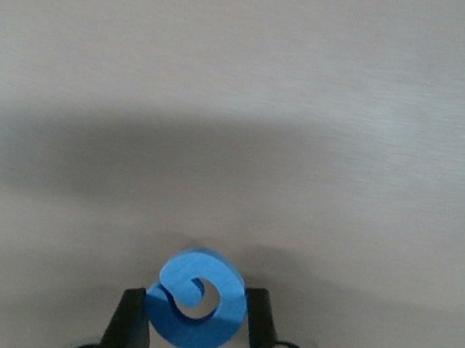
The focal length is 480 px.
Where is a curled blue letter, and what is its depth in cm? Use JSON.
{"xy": [195, 300], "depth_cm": 15.2}
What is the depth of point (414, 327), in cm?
17.5
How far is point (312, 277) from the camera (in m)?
0.178
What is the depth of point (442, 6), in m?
0.174
